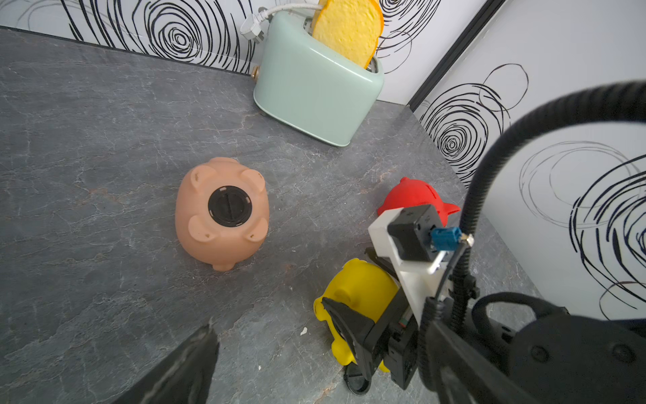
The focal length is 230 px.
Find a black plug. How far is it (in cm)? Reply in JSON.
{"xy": [229, 206], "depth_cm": 24.2}
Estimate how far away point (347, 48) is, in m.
0.387
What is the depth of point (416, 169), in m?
0.630
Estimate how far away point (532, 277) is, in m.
0.625
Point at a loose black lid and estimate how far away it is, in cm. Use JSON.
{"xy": [356, 381], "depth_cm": 29.0}
